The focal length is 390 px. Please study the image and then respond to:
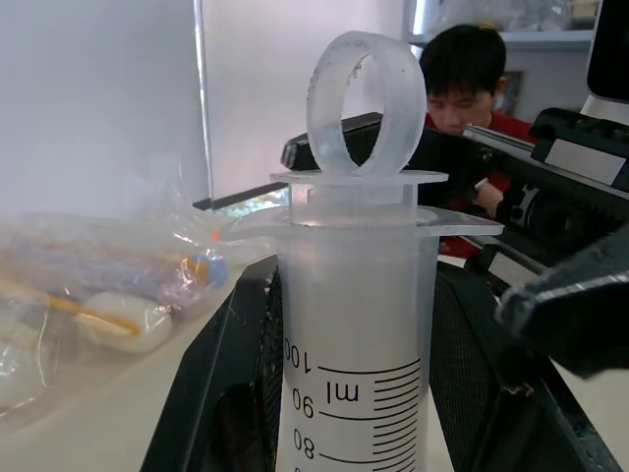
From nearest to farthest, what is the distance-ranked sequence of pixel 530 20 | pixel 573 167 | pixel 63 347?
pixel 573 167, pixel 63 347, pixel 530 20

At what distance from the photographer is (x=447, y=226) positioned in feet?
0.257

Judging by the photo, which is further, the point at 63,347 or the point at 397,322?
the point at 63,347

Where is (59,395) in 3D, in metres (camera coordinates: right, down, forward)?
(-0.193, 0.119, 0.289)

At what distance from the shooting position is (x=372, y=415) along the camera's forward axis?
0.082m

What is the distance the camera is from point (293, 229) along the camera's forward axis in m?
0.081

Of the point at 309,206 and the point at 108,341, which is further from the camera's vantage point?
the point at 108,341

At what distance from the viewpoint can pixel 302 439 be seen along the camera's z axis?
0.089m

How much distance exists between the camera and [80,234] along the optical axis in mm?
388

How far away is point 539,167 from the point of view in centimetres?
11.7

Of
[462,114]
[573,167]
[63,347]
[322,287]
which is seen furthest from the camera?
[462,114]

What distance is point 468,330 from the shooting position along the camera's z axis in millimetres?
68

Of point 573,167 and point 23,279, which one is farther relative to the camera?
point 23,279

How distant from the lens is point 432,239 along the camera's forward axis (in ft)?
0.264

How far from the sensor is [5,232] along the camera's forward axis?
366 millimetres

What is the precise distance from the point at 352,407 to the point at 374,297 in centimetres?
2.5

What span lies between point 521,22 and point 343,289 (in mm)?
1461

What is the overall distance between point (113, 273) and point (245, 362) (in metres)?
0.325

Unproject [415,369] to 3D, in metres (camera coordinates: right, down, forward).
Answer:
(0.022, 0.028, 0.084)

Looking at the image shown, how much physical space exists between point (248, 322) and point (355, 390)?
0.028 m

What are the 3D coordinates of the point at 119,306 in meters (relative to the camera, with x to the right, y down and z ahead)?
(-0.161, 0.055, 0.316)

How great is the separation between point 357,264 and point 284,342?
0.093 feet

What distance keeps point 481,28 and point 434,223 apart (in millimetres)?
966
